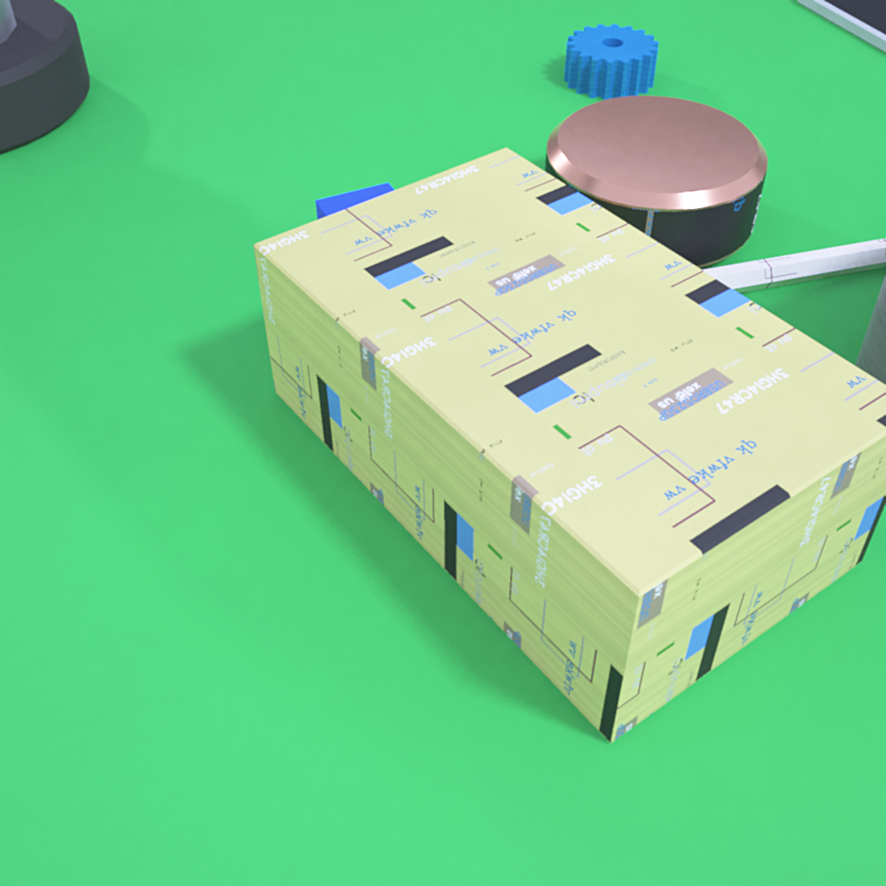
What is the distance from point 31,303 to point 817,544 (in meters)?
0.29

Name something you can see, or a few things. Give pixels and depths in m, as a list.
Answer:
- can (665, 171): 0.397 m

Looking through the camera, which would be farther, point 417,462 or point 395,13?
point 395,13

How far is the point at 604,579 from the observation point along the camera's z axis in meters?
0.23

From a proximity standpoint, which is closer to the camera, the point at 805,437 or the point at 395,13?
the point at 805,437

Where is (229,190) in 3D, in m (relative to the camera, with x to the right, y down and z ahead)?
(-0.091, -0.107, 0.456)

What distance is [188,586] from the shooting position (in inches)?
11.89

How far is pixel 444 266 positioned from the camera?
31.0 cm

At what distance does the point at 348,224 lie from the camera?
1.071 ft

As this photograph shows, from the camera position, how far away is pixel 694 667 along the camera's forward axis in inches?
10.64

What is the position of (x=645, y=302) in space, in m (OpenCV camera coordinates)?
(0.056, -0.039, 0.297)

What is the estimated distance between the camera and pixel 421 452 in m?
0.28

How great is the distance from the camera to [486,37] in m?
0.57

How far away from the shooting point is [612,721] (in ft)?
0.85

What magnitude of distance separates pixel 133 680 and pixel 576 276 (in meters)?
0.16

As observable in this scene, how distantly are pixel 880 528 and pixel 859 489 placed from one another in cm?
5.4

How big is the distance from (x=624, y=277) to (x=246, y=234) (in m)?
0.19
